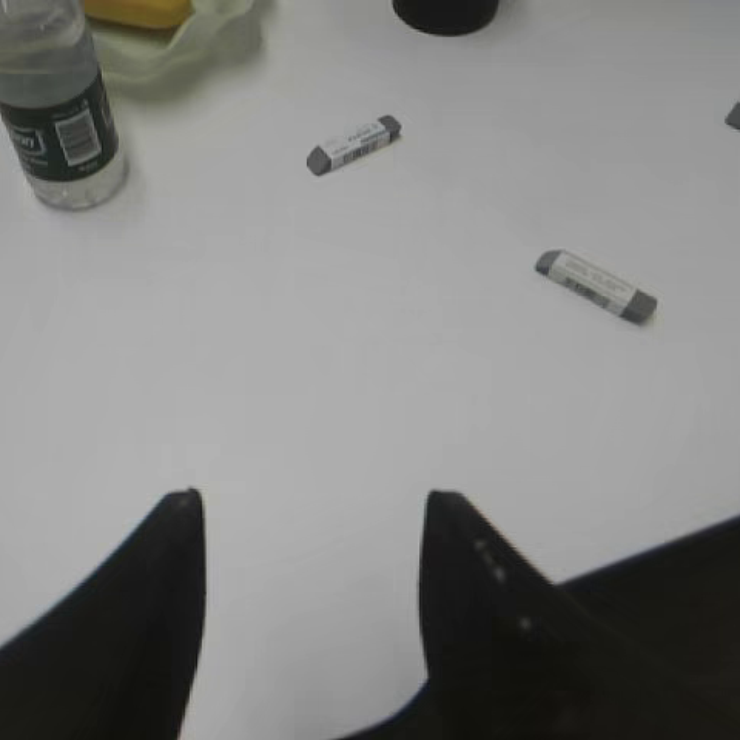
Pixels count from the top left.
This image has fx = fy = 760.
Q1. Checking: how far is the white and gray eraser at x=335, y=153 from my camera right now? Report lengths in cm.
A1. About 47.1 cm

